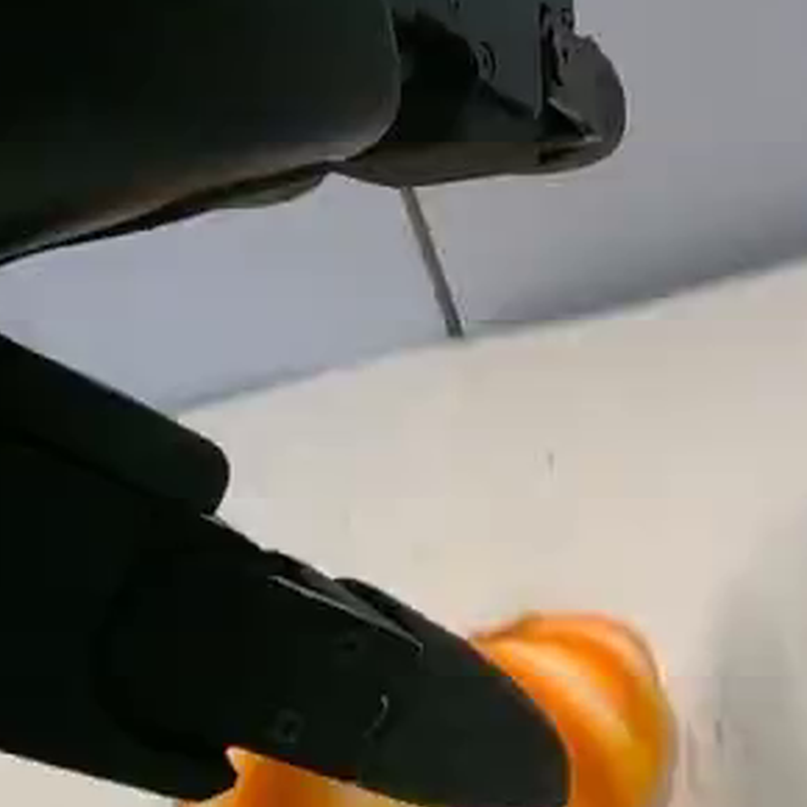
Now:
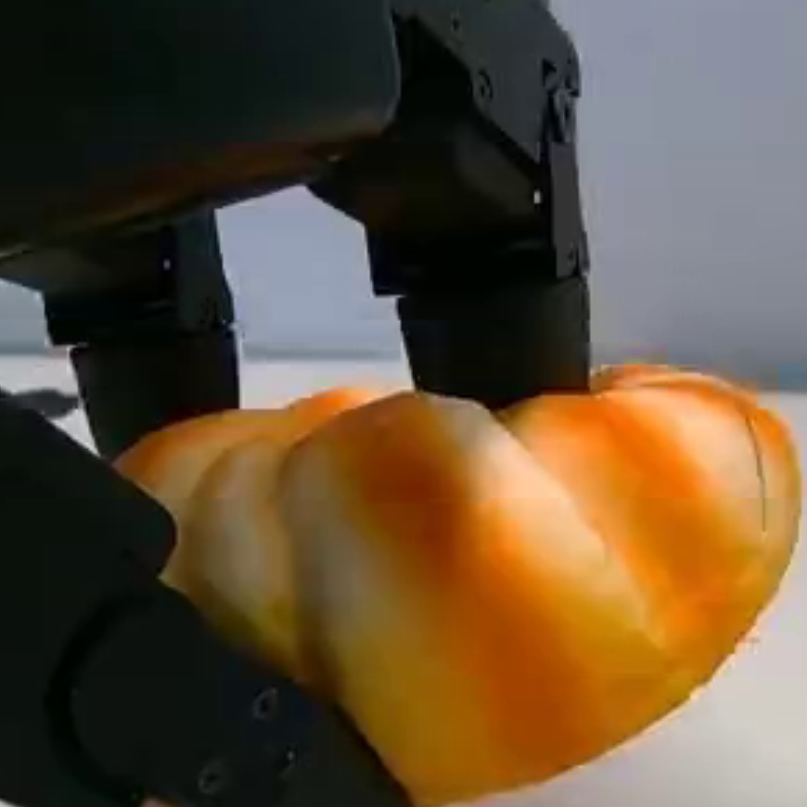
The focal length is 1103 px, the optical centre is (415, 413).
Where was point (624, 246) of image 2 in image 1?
[493, 242]
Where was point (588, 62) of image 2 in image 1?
hidden
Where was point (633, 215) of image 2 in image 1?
[493, 217]
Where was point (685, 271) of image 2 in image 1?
[545, 249]
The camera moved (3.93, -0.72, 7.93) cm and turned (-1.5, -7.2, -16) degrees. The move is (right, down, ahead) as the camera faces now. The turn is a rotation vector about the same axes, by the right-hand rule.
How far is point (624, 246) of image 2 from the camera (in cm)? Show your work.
Same point in image 1: (493, 242)
Lens distortion: small
With the camera's turn undone = (493, 242) rotated by (1.5, 7.2, 16) degrees = (683, 257)
Parallax in x = 683 − 624 = 59 px
Pixels from centre = 683 − 415 = 268 px
Depth = (focal length × move right − pixels from centre × move ahead) ÷ parallax = (1103 × 3.93 − 268 × 7.93) ÷ 59 = (4334.79 − 2125.24) ÷ 59 = 2209.55 ÷ 59 = 37.5 cm
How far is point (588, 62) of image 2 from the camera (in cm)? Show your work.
Same point in image 1: hidden, so can't triangulate
Depth ≈ 35.7 cm
